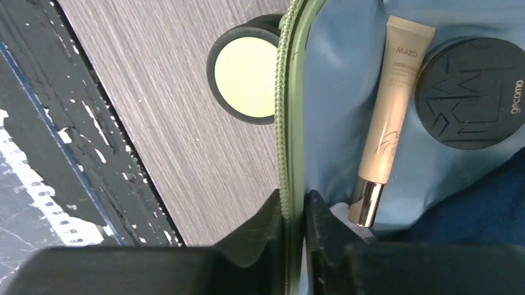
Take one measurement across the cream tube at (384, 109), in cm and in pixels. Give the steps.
Actual span ≈ 12.1 cm
Edge pixels: (350, 220), (412, 22)
Apparent span = √((412 − 350)² + (220 − 22)²) = 207 px
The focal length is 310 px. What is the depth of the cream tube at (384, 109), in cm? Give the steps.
Depth = focal length × actual span ÷ apparent span = 310 × 12.1 ÷ 207 = 18.1 cm
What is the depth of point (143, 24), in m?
0.216
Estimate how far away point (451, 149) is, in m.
0.195
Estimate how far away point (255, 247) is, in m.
0.078
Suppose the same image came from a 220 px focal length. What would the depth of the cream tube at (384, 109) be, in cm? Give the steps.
Depth = focal length × actual span ÷ apparent span = 220 × 12.1 ÷ 207 = 12.9 cm
